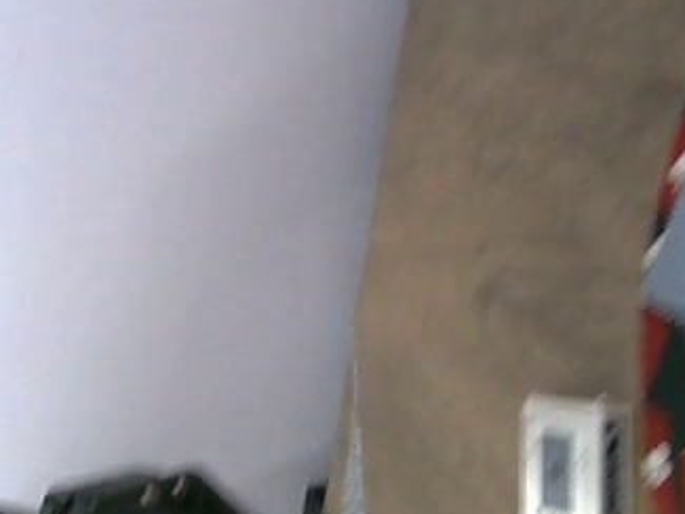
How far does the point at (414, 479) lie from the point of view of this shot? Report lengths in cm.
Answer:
Somewhere near 59.9cm.
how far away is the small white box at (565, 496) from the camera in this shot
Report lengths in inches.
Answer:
Estimated at 15.5in.
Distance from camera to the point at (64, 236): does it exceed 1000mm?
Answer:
no
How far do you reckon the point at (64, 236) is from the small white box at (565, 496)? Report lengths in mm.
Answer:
roughly 482mm
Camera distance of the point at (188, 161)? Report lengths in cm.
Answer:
That's 71.7cm.
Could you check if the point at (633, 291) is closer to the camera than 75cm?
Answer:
yes
